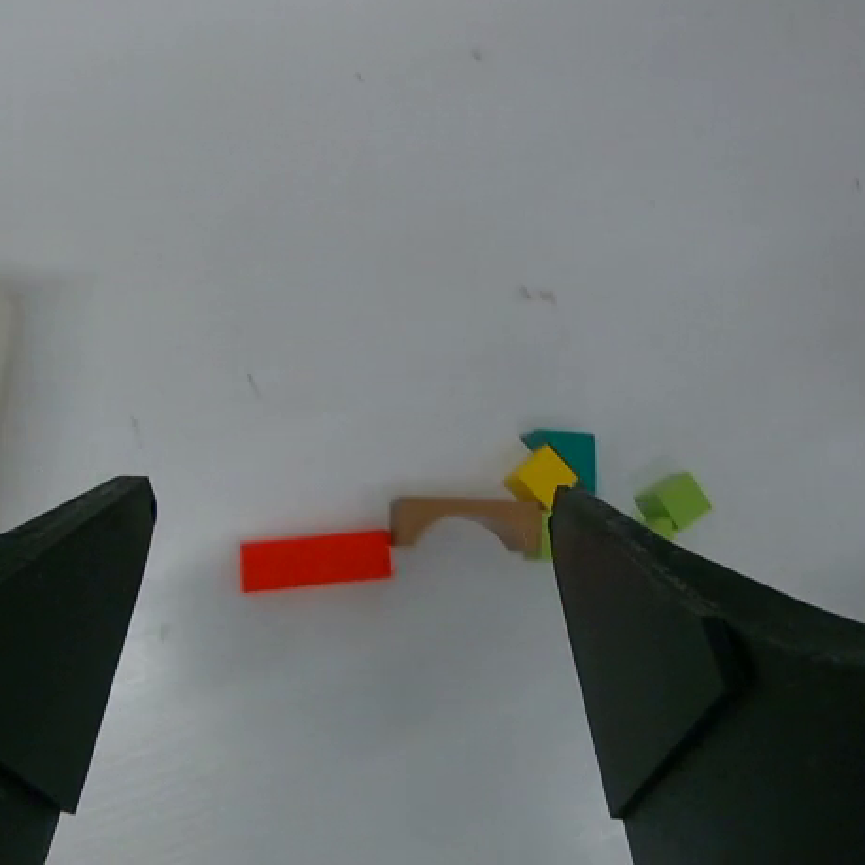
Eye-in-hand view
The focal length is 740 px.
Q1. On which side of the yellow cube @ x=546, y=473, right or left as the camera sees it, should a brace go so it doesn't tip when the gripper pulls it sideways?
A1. Left

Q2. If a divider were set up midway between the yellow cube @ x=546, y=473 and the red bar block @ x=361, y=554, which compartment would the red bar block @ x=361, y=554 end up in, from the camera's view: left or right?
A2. Left

